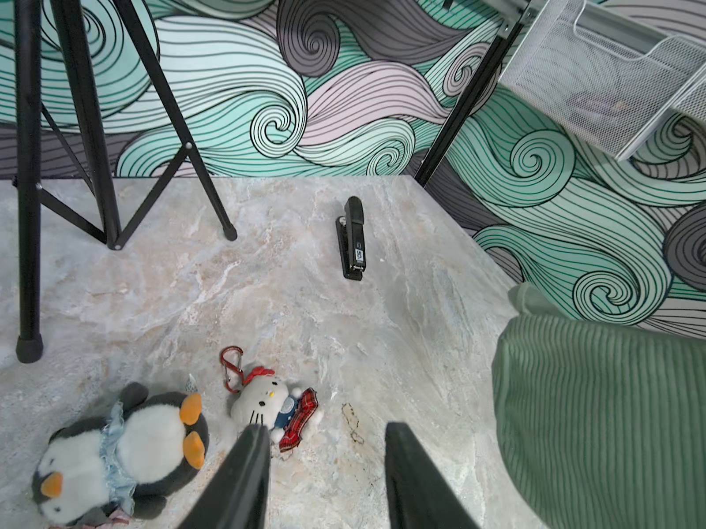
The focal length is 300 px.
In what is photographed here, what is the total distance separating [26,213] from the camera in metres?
0.211

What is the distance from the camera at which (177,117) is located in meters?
0.298

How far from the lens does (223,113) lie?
50.4 cm

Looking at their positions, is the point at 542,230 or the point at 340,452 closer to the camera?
the point at 340,452

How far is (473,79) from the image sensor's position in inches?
29.94

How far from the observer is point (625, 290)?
627mm

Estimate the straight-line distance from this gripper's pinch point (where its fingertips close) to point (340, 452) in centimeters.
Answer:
26.8

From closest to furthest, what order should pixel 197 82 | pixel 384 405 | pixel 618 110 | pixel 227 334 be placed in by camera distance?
pixel 227 334, pixel 384 405, pixel 197 82, pixel 618 110

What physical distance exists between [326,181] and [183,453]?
1.860ft

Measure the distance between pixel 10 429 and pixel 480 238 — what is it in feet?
2.938

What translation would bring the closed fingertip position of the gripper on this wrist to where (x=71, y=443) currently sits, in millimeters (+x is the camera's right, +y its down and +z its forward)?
(-195, 69, 100)

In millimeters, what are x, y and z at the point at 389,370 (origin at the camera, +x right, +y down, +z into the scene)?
(48, 139, 419)

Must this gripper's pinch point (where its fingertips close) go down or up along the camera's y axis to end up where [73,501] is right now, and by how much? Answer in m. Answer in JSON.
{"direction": "down", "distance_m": 0.098}

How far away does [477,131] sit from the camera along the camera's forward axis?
799mm

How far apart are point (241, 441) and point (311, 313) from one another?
0.350 metres

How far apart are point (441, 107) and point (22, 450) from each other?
3.001ft

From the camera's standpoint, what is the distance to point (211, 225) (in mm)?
457

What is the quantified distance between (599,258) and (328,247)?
1.816ft

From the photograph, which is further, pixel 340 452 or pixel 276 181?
pixel 276 181

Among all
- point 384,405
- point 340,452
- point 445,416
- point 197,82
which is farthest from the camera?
point 197,82

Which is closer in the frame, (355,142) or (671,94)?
(671,94)

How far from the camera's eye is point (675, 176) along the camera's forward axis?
21.89 inches

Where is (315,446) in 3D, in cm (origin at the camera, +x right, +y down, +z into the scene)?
(-4.2, 18.5, 31.5)

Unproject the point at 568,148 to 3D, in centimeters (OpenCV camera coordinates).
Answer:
(44.1, -22.4, 66.2)

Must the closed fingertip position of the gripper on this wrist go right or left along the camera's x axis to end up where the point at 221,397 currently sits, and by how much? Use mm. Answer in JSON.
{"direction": "left", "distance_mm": 135}

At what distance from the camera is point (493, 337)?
55.5cm

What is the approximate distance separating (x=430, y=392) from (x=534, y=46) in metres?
0.629
